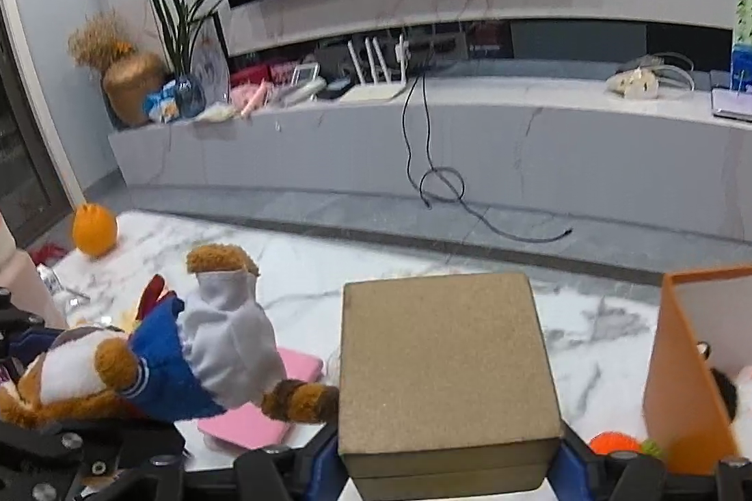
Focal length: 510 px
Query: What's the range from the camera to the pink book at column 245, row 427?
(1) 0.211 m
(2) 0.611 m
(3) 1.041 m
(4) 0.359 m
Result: 4
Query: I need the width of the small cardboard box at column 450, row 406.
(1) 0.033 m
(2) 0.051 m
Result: 2
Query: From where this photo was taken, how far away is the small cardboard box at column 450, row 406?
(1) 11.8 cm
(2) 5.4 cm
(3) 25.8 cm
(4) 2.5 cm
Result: 1
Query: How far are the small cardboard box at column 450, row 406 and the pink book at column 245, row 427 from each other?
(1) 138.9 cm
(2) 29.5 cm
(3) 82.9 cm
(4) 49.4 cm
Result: 2
